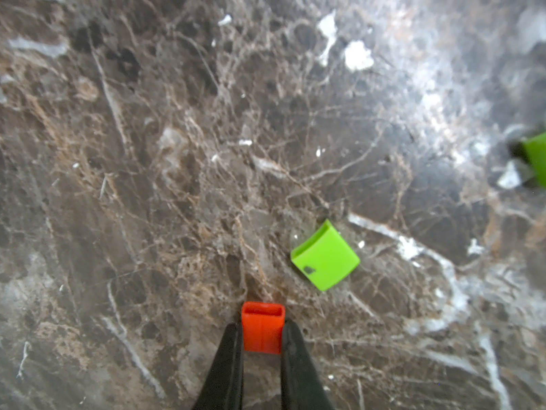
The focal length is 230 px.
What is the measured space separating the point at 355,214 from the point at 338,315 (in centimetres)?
4.0

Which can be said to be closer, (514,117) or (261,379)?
(514,117)

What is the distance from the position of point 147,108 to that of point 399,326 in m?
0.124

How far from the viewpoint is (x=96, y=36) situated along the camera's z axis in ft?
0.256

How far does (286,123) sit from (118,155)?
6.5 centimetres

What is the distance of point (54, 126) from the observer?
0.086 metres

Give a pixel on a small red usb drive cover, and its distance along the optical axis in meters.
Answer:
(263, 331), 0.091 meters

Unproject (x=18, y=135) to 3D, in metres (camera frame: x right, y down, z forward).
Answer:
(-0.103, -0.026, 0.087)

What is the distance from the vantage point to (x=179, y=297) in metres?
0.098

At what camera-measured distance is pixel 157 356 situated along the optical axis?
10.5 centimetres

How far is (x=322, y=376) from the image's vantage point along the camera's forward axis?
3.98 inches

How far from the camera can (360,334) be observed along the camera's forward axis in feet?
0.314

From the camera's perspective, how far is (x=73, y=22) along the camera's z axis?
0.254 ft

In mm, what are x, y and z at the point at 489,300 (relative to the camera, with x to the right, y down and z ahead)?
(80, 33, 89)

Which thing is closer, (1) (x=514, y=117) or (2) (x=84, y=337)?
(1) (x=514, y=117)

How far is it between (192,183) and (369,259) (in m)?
0.073

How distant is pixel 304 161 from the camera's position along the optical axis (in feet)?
0.272
